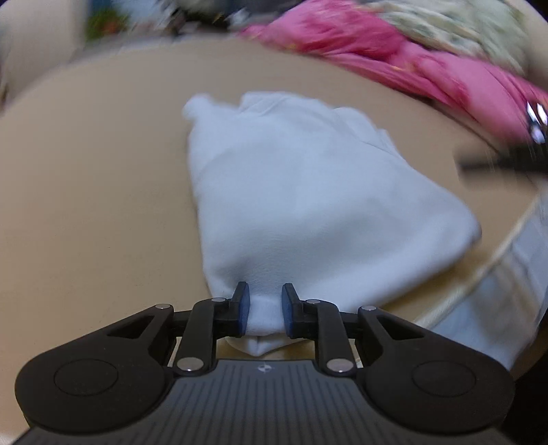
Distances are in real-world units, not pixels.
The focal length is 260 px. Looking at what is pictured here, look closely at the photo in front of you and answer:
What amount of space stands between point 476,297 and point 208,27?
2.144 m

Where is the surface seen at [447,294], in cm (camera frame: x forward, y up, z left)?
(17.2, -5.6, -15.2)

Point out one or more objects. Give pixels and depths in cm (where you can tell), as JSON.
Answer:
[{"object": "tan bed sheet", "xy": [85, 191], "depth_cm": 21.6}, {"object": "pale floral blanket", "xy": [455, 24]}]

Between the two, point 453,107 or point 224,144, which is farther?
point 453,107

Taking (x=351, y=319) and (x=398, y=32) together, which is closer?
(x=351, y=319)

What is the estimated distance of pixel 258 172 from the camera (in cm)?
17.8

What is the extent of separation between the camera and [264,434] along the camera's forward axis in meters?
0.039

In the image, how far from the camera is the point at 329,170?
0.184m

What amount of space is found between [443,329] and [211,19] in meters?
2.240

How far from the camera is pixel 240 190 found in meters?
0.168

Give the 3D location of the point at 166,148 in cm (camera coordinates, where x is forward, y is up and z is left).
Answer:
(27.5, 9.4, 11.9)

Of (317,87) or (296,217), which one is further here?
(317,87)

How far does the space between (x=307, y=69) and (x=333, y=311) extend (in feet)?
2.543

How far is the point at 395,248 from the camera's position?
15.9 centimetres

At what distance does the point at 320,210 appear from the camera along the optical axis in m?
0.157

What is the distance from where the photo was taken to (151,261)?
17.0 centimetres

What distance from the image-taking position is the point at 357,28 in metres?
0.725

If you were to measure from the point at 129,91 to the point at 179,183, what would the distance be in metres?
0.417
